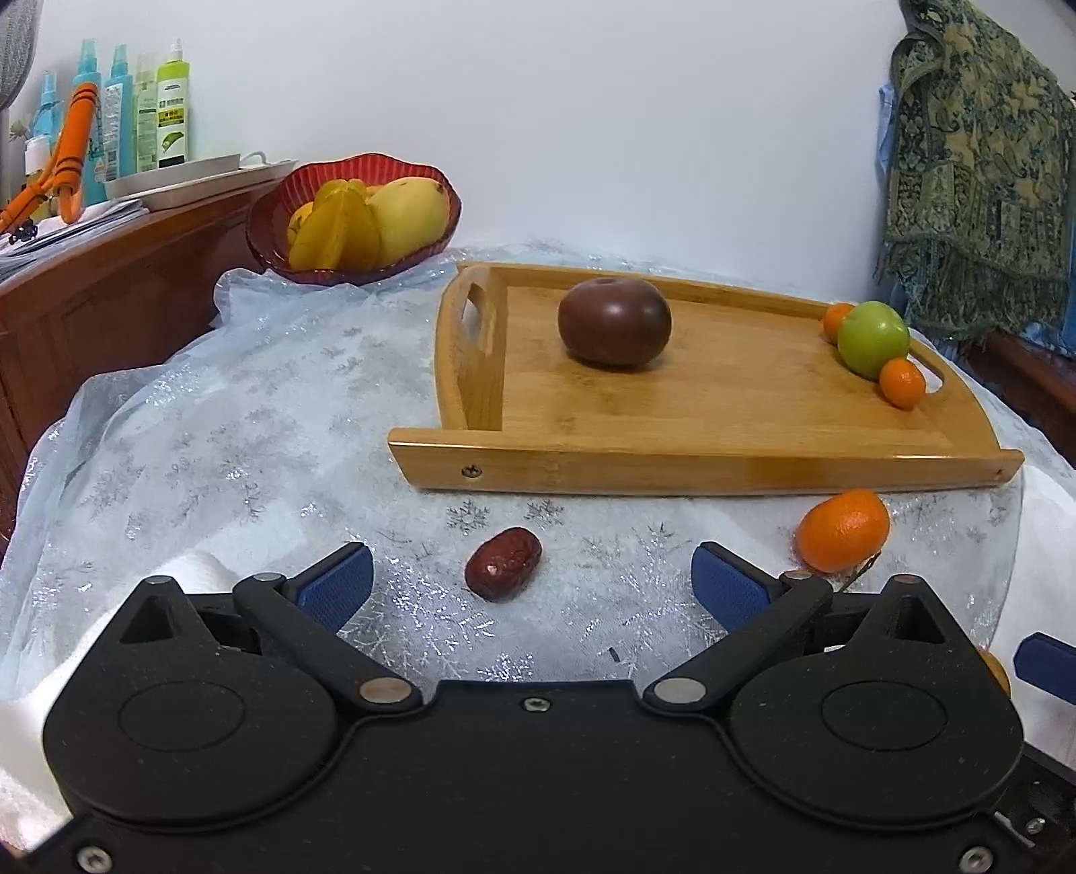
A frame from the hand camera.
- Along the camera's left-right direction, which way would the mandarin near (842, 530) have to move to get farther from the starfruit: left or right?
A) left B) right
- B
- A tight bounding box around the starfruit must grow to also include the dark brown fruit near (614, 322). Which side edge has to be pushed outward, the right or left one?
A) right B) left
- A
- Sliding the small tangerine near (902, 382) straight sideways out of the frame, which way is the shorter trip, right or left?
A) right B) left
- A
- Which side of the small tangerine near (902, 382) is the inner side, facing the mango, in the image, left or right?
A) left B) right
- A
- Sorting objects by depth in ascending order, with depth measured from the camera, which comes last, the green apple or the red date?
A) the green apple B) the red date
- A
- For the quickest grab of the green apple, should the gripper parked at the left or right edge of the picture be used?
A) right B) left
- A
